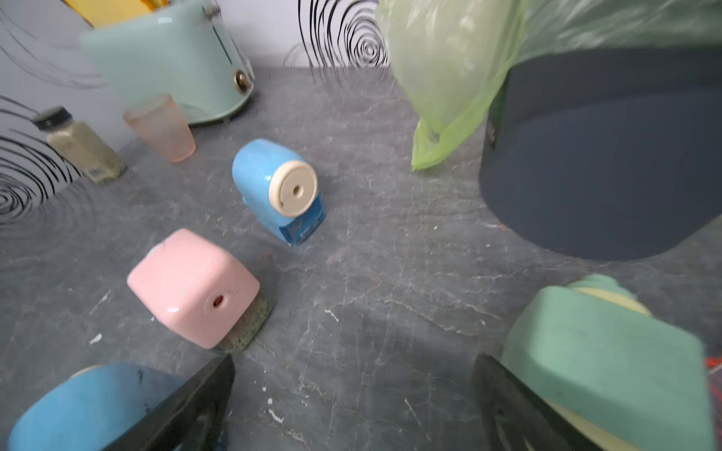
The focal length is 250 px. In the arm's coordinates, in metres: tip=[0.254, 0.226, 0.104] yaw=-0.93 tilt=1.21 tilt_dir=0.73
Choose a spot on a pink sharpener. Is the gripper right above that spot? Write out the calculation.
Pink sharpener: at (191, 285)
Where the gripper would land: (387, 411)
Error right in the image ≈ -0.109 m
Error up in the image ≈ 0.054 m
Image right, in the arm's axes = (cos(yaw), sin(yaw)) = (cos(-0.93), sin(-0.93)) = (0.598, -0.802)
Image up, in the arm's axes = (-sin(yaw), cos(yaw)) = (0.802, 0.598)
Move = error right * image right + error up * image up = -0.109 * (0.598, -0.802) + 0.054 * (0.802, 0.598) = (-0.022, 0.120) m
New position = tip + move = (0.254, 0.226) + (-0.022, 0.120) = (0.232, 0.346) m
Length of the move = sqrt((-0.022)^2 + 0.120^2) = 0.122 m
Lined up (within 0.02 m)? 0.122 >= 0.02, so no
